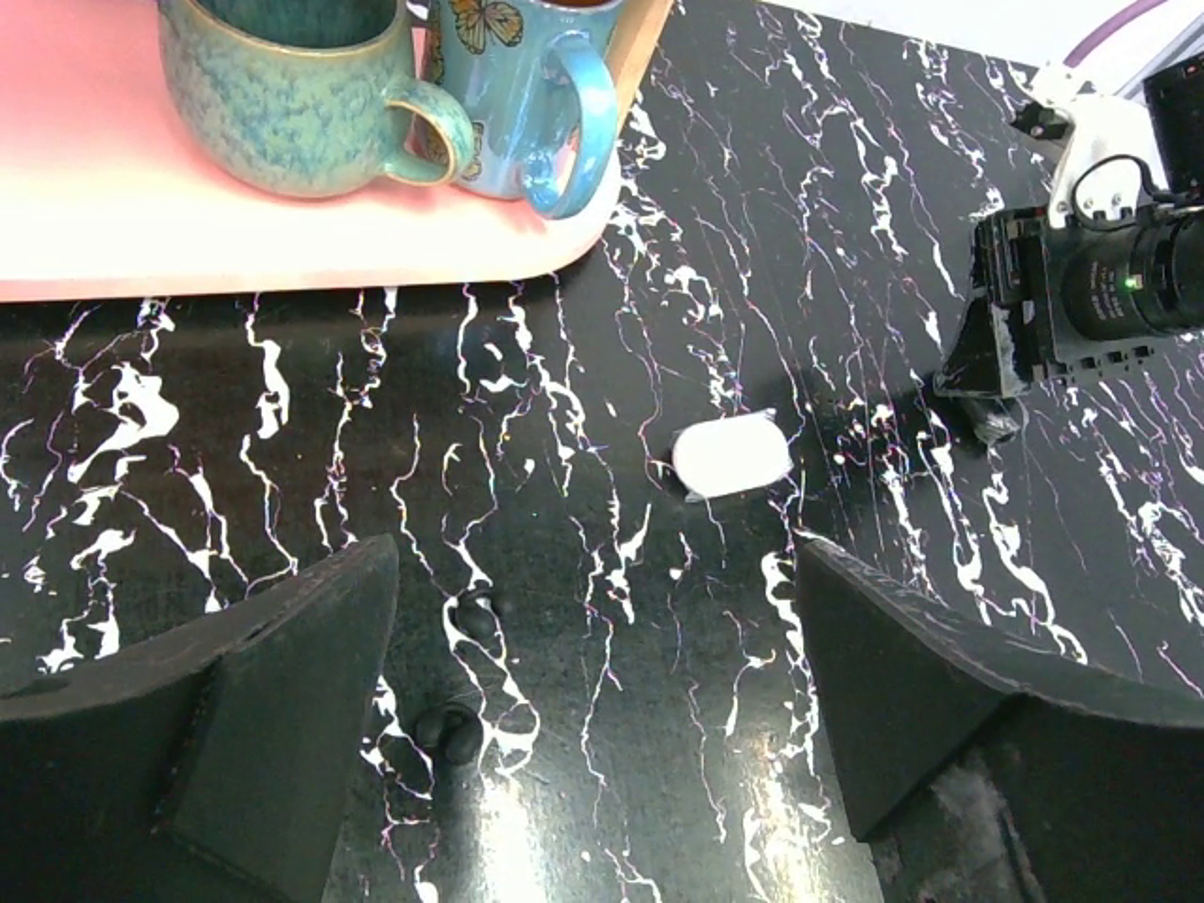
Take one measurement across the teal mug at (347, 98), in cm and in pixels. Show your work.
Real size ~ 12.0 cm
Endpoints: (172, 98), (452, 98)
Size in the image = 452 - 172 = 280 px
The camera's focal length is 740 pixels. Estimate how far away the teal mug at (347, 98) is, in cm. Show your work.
Distance from the camera = focal length * real size / size in the image = 740 * 12.0 / 280 = 31.7 cm
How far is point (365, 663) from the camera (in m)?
0.13
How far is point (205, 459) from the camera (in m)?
0.32
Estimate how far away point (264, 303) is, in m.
0.36
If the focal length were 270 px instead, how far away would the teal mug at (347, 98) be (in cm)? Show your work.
Distance from the camera = focal length * real size / size in the image = 270 * 12.0 / 280 = 11.6 cm
